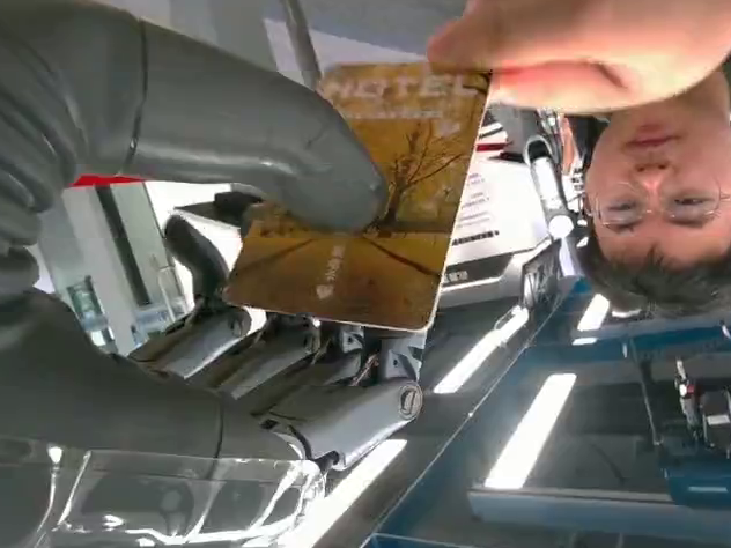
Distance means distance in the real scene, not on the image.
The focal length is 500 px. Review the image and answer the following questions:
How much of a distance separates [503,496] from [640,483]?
34.35 inches

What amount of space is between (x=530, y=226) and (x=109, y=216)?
4510 mm

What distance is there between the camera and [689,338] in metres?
3.495

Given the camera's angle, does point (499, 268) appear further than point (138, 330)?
Yes

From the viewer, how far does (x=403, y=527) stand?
245.8cm

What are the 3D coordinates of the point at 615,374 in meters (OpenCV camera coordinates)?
(1.854, 0.741, 3.626)

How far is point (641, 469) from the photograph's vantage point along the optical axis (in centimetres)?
278.3

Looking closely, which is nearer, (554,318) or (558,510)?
(558,510)

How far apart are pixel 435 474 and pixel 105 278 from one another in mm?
2492

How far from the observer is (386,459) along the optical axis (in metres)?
3.238

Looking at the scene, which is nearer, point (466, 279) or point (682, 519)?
point (682, 519)

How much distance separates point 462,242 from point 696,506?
463.0 cm

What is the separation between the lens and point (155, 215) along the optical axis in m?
3.053

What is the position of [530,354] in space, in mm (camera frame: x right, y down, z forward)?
(1245, 607, 3730)

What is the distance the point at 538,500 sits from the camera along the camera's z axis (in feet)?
7.651

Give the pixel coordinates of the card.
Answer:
[400,254]

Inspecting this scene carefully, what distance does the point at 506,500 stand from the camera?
2.414m

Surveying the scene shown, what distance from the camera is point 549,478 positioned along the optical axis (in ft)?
9.434
